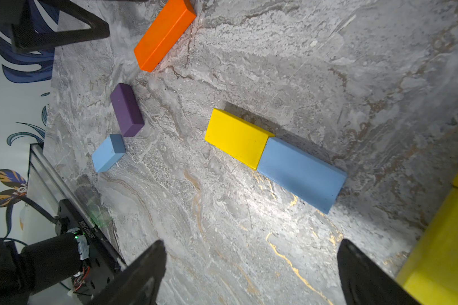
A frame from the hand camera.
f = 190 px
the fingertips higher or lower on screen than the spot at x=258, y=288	Higher.
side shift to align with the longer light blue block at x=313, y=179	4 centimetres right.
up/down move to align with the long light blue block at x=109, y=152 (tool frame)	4 centimetres down.
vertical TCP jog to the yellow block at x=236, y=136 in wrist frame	2 centimetres up.
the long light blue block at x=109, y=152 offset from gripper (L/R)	20 centimetres left.
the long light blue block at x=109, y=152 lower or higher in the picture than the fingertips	Higher.
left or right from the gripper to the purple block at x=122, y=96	Left.
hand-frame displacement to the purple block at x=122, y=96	17 centimetres left; 3 centimetres up; 18 centimetres forward.
